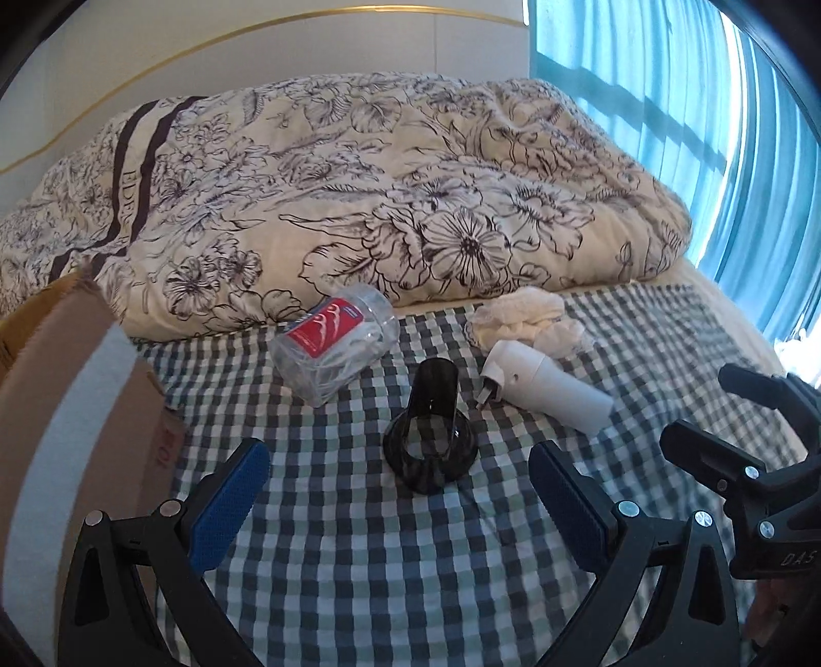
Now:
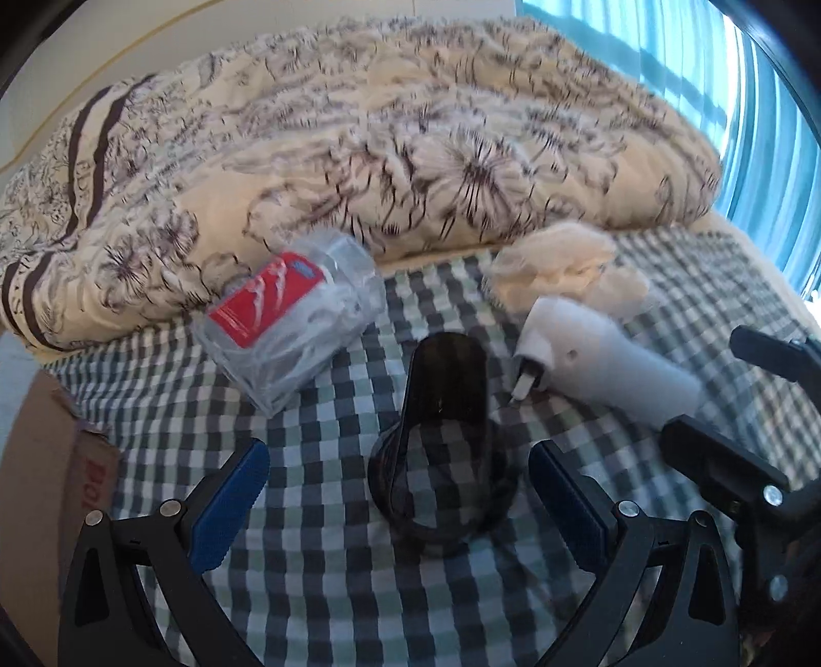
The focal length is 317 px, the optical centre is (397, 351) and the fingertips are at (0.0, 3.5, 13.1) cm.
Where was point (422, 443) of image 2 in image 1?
[417, 427]
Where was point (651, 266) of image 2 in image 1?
[601, 317]
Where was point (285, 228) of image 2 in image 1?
[329, 276]
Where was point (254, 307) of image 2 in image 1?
[320, 333]
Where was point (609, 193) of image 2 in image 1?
[574, 259]
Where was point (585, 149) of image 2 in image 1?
[559, 222]
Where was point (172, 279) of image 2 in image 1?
[238, 302]
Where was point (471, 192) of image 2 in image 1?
[464, 261]
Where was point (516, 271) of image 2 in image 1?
[488, 322]
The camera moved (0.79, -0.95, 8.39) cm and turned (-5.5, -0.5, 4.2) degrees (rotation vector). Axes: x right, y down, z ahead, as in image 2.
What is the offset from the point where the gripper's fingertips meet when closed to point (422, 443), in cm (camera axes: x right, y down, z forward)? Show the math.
In image 1: (417, 427)
Lens distortion: small
Corrected for the turn = (417, 427) rotated by (5.5, 0.5, -4.2) degrees = (424, 394)
Shift in y = 394 - 443 = -49 px
Pixels from centre = 394 - 351 = 43 px
Depth = (focal length · move down - pixels from centre · move ahead) / shift = (317 · (-0.95) - 43 · 8.39) / (-49) = (-301.15 - 360.77) / (-49) = -661.92 / (-49) = 13.5 cm
Right of the camera = (x - centre x) · depth / focal length = (422 - 397) · 13.5 / 317 = 1.1 cm
Down from the camera = (y - centre y) · depth / focal length = (443 - 351) · 13.5 / 317 = 3.9 cm
From the fingertips = (right, down, depth) - fingertips = (1.1, 3.9, 13.5) - (0.0, 3.5, 13.1) = (1.1, 0.4, 0.4) cm
Between the fingers? yes
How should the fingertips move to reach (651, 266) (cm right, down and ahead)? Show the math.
In image 1: (601, 317)
Lens distortion: too large to triangulate
Depth ≈ 17.7 cm
Right of the camera ≈ 19.4 cm
Down from the camera ≈ -6.6 cm
From the fingertips = (right, down, depth) - fingertips = (19.4, -6.6, 17.7) - (0.0, 3.5, 13.1) = (19.4, -10.1, 4.6) cm
Between the fingers? no
